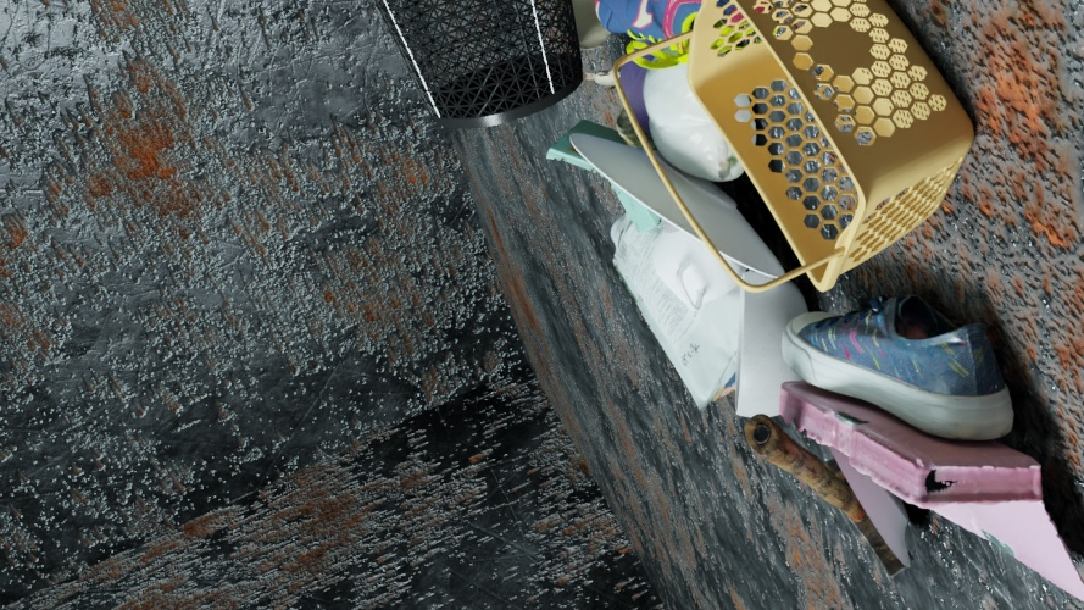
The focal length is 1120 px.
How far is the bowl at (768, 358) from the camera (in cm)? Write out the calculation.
Edge pixels: (781, 284), (769, 416)
Actual size: about 12.0 cm
Size in pixels = sqrt((781 - 769)^2 + (416 - 284)^2) = 133 px
Distance from the camera = focal length * actual size / size in pixels = 1120 * 12.0 / 133 = 101.1 cm
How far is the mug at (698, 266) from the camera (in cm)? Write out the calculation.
Edge pixels: (664, 225), (724, 295)
Actual size: about 9.2 cm
Size in pixels = sqrt((724 - 664)^2 + (295 - 225)^2) = 92 px
Distance from the camera = focal length * actual size / size in pixels = 1120 * 9.2 / 92 = 112.0 cm
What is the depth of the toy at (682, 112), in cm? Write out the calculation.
Edge pixels: (652, 68), (715, 182)
Actual size: about 11.6 cm
Size in pixels = sqrt((715 - 652)^2 + (182 - 68)^2) = 130 px
Distance from the camera = focal length * actual size / size in pixels = 1120 * 11.6 / 130 = 99.9 cm
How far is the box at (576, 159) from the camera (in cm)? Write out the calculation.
Edge pixels: (558, 139), (661, 220)
Actual size: about 13.8 cm
Size in pixels = sqrt((661 - 558)^2 + (220 - 139)^2) = 131 px
Distance from the camera = focal length * actual size / size in pixels = 1120 * 13.8 / 131 = 118.0 cm
